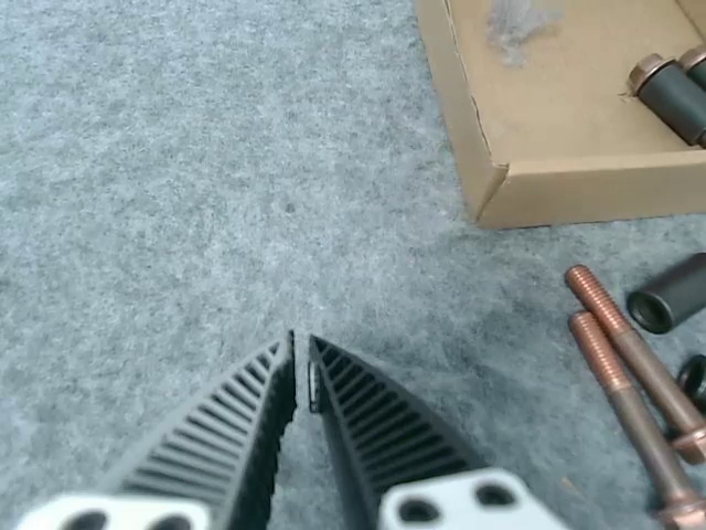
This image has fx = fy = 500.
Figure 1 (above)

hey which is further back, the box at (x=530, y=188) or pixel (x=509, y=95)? pixel (x=509, y=95)
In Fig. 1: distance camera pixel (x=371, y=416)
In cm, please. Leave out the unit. 9.5
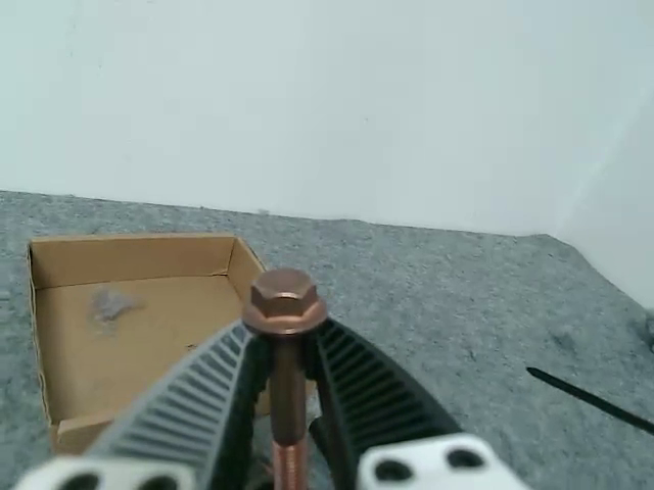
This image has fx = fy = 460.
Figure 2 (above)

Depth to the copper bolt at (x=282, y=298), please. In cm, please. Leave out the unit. 10.2
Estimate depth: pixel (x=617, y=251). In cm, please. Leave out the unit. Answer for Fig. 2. 61.7
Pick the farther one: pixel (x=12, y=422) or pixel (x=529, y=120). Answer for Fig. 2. pixel (x=529, y=120)
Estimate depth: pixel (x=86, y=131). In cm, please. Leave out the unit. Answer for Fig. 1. 21.2
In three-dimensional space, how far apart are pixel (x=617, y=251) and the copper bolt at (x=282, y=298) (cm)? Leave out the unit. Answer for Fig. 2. 65.1
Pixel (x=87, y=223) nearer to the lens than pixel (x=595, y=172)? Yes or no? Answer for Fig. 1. No
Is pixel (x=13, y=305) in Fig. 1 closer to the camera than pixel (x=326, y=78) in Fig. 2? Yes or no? Yes
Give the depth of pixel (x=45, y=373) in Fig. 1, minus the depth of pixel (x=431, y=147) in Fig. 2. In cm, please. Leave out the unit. -37.5
